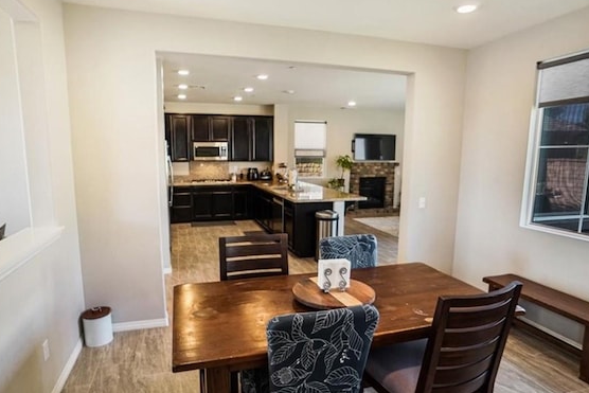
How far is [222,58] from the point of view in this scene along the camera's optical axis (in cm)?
327

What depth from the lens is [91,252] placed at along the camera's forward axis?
2.99 m

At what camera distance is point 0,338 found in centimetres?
162

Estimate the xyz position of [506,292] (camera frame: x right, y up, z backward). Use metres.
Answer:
(0.91, -0.42, -1.56)

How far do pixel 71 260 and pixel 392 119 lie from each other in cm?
876

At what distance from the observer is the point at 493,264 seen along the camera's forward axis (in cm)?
373

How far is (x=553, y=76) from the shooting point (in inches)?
123

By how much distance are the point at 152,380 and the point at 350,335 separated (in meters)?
1.81

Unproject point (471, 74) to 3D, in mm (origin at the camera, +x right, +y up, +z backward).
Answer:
(1882, 1291, -3903)

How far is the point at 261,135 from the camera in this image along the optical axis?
867 cm

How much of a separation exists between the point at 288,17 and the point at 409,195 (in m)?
2.14

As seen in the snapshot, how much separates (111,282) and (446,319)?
2.73m

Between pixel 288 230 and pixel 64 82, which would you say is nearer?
pixel 64 82

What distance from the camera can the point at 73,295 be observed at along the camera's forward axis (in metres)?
2.77

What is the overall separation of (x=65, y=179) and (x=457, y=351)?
2763mm

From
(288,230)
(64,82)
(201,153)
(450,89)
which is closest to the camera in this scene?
(64,82)

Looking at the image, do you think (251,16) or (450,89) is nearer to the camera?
(251,16)

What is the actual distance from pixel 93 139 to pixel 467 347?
2.94 metres

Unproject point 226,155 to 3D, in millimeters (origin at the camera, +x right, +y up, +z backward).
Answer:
(-1607, 965, -8490)

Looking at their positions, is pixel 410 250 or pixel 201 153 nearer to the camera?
pixel 410 250

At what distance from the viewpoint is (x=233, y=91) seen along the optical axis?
6.72 meters

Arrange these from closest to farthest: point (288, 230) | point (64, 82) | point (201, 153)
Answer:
point (64, 82) → point (288, 230) → point (201, 153)

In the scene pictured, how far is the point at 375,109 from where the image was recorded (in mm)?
9542
